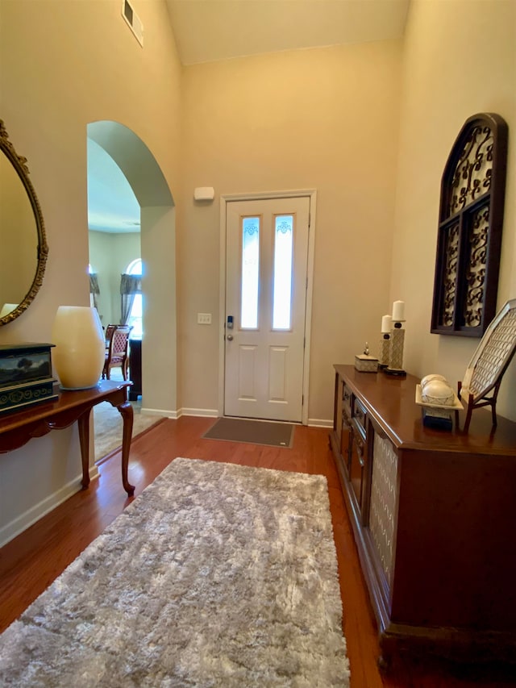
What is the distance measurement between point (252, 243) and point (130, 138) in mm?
1341

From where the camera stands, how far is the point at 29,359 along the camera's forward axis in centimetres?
131

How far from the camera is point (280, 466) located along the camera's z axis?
2.20 meters

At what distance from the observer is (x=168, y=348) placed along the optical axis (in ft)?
10.4

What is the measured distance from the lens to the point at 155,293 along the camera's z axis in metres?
3.13

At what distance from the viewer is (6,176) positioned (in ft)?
4.46

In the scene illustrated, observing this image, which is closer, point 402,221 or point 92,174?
point 402,221

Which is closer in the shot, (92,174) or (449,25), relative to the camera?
(449,25)

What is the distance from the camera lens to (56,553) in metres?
1.36

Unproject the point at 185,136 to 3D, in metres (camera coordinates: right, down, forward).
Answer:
(-0.76, -2.17, 3.06)

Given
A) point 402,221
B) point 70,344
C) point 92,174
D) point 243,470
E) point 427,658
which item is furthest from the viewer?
point 92,174

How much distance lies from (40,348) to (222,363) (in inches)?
76.3

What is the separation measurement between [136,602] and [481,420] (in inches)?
57.4

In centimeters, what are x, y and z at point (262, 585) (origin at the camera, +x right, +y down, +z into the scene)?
(2, 99, 120)

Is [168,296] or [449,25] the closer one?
[449,25]

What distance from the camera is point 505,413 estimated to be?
44.5 inches

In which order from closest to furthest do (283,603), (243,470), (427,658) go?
(427,658), (283,603), (243,470)

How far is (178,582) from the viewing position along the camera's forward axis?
1202mm

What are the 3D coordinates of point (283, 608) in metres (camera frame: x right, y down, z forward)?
(0.10, 1.00, 1.10)

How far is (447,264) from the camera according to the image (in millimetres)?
1686

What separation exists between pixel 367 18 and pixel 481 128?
2.30 metres

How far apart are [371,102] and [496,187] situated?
219cm

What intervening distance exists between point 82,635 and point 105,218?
21.0ft
